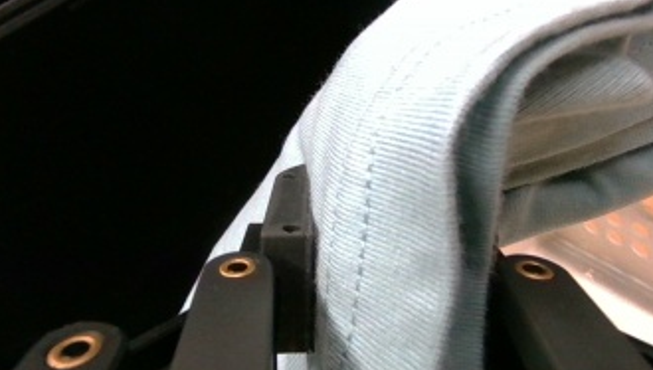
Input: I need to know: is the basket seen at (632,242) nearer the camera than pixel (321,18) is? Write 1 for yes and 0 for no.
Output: 1
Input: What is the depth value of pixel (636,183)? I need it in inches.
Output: approx. 3.8 inches
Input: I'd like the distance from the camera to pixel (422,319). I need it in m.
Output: approx. 0.066 metres
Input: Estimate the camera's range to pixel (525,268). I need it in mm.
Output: approx. 76 millimetres
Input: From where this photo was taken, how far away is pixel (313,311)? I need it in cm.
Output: approx. 8.1 centimetres
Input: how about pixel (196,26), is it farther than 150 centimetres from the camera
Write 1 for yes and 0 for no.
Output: 0
